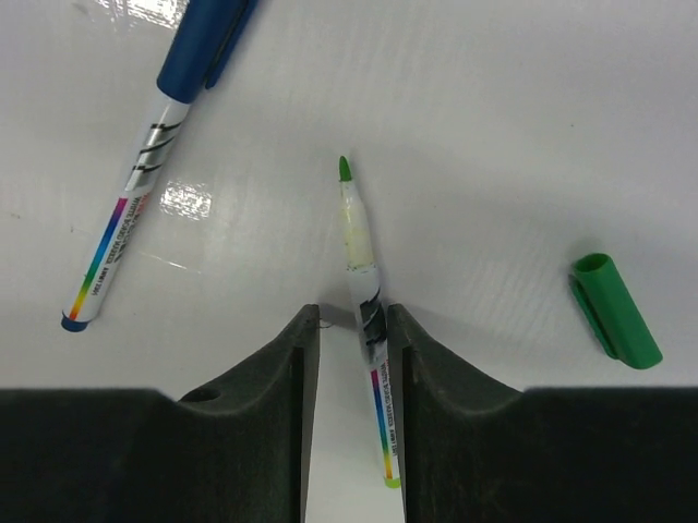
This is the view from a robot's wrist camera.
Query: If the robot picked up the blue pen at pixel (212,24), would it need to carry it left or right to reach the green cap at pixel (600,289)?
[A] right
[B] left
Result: A
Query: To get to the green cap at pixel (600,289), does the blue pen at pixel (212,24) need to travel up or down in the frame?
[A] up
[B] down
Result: B
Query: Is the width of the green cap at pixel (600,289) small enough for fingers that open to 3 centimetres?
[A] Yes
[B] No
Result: A
